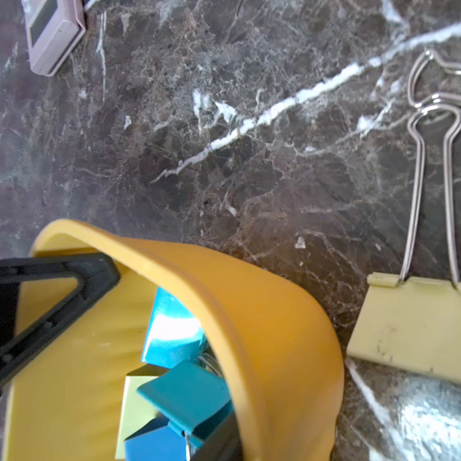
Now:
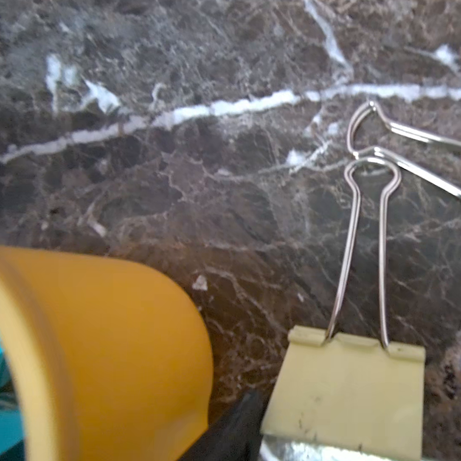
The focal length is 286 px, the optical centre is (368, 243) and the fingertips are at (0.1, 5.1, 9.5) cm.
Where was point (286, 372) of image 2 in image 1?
[366, 308]
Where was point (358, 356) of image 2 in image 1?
[430, 295]
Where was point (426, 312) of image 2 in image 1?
out of view
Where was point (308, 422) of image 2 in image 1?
[385, 347]
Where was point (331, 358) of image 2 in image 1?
[405, 296]
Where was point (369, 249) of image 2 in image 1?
[437, 194]
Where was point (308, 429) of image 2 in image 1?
[385, 353]
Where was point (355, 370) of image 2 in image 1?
[427, 307]
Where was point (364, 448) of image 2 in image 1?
[435, 371]
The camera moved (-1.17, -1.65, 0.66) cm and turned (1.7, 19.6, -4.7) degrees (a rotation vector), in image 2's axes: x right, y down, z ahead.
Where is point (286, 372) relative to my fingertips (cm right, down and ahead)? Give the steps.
In image 1: (366, 308)
Lens distortion: small
With the camera's turn undone = (366, 308) rotated by (-1.7, -19.6, 4.7) degrees = (257, 317)
Shift in y = 317 - 372 = -55 px
Pixels from centre = 317 - 243 = 74 px
Depth = (focal length × move down - pixels from centre × move ahead) / shift = (286 × (-1.65) - 74 × 0.66) / (-55) = (-471.9 - 48.84) / (-55) = -520.74 / (-55) = 9.5 cm
Right of the camera ≈ -2.7 cm
Down from the camera ≈ 4.0 cm
Offset = (right, down, depth) - fingertips = (-2.7, 4.0, 9.5) - (0.1, 5.1, 9.5) = (-2.8, -1.1, 0.0) cm
Would closing now pinch that exact spot? maybe
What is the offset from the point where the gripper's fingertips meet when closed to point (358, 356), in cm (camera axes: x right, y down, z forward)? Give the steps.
In image 1: (430, 295)
Lens distortion: small, but non-square pixels can throw off triangulation
Depth ≈ 10.3 cm
Right of the camera ≈ -0.3 cm
Down from the camera ≈ 3.8 cm
Offset = (right, down, depth) - fingertips = (-0.3, 3.8, 10.3) - (0.1, 5.1, 9.5) = (-0.4, -1.3, 0.8) cm
Would closing now pinch that exact spot? maybe
